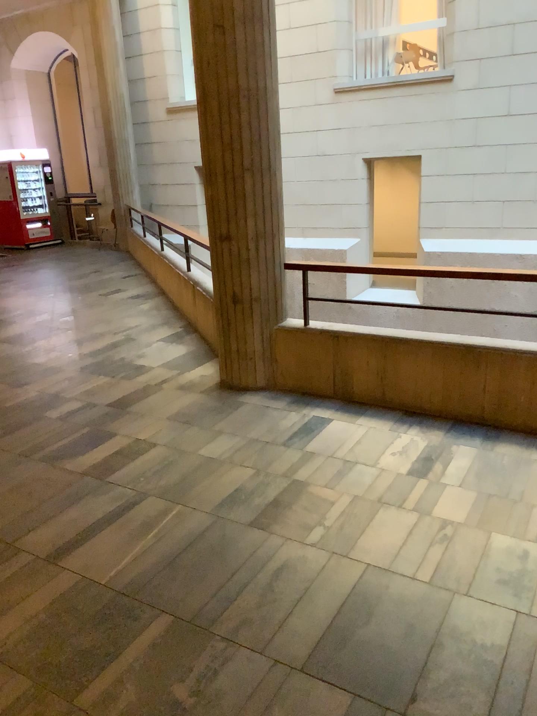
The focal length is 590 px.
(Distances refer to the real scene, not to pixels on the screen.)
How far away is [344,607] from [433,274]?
6.85ft

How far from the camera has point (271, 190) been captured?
13.2 feet

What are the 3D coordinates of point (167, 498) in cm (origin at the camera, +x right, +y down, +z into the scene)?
(-50, 74, 299)

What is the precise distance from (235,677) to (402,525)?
1058 mm

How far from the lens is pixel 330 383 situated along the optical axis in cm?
409

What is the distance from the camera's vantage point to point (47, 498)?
3.03 m

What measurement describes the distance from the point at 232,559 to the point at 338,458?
100cm

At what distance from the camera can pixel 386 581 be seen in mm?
2314

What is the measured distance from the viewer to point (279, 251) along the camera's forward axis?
13.8ft

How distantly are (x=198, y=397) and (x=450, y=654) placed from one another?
2599 millimetres

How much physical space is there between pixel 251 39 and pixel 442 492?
9.34 feet

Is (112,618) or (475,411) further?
(475,411)

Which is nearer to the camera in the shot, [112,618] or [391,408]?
[112,618]

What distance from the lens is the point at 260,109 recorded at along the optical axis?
3.83 metres

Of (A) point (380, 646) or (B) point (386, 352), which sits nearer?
(A) point (380, 646)

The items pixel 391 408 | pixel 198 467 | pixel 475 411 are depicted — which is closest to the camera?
pixel 198 467

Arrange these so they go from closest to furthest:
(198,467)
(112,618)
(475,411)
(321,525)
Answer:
(112,618)
(321,525)
(198,467)
(475,411)

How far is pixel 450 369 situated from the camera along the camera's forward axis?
366 cm

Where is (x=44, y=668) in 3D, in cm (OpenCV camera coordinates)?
(-75, 107, 200)

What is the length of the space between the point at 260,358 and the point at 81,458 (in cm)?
145

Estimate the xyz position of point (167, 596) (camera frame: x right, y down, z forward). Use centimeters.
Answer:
(-39, 95, 231)

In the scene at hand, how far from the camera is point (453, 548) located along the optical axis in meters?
2.48

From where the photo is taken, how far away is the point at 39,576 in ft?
8.03
